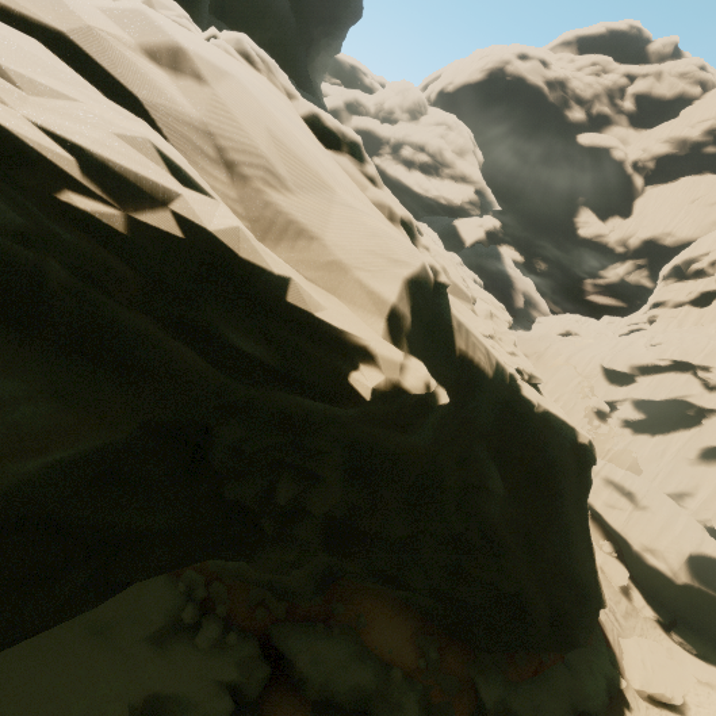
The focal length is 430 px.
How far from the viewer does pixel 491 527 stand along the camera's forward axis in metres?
14.2

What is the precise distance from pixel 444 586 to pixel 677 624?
2363 centimetres

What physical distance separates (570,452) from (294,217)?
14.5 m

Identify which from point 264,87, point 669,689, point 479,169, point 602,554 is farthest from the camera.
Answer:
point 479,169

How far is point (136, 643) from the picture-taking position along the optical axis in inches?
482

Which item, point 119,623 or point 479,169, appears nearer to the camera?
point 119,623

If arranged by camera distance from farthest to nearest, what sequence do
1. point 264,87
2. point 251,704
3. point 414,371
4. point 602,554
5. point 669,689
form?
1. point 602,554
2. point 669,689
3. point 251,704
4. point 264,87
5. point 414,371

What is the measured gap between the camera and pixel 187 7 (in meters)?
29.0

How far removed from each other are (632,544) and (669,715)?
9.68m

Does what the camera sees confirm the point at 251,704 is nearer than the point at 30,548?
No

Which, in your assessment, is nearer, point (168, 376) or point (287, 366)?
point (287, 366)

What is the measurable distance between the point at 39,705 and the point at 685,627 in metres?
33.8

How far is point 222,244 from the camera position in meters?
4.59

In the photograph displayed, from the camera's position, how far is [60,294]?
5028mm

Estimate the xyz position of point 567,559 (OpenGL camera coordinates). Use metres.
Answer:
(7.82, -7.54, -15.99)

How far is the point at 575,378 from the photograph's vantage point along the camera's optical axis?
40.0 meters

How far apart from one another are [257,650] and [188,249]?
1461 centimetres

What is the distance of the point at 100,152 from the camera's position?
378cm

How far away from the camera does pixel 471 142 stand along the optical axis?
77.4 metres

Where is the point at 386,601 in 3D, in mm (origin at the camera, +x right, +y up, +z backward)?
(1099, -9555, -16543)

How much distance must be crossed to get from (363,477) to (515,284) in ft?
231

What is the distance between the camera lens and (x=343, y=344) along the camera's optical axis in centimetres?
543

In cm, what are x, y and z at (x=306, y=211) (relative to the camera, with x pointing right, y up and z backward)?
(-80, 223, -676)
